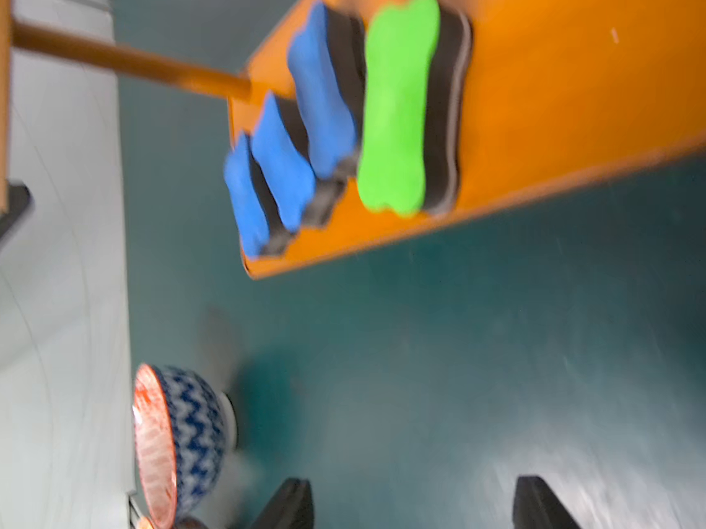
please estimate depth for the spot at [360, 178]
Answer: approx. 17.5 centimeters
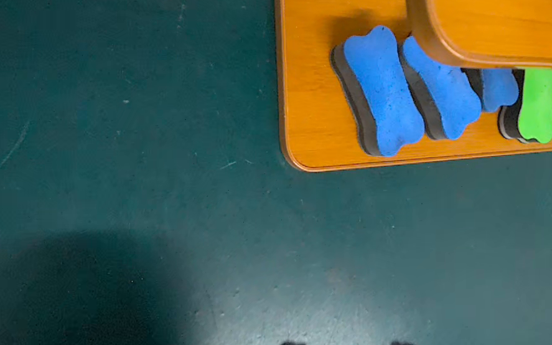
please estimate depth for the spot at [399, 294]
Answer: approx. 27.7 centimeters
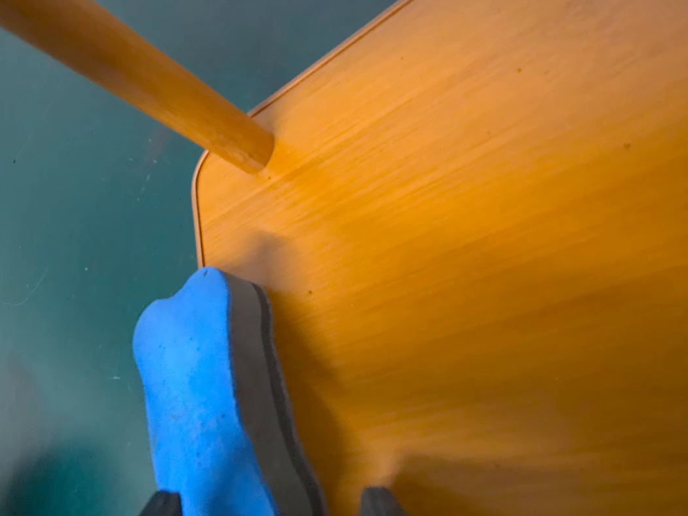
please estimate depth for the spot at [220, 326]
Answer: approx. 11.3 centimeters
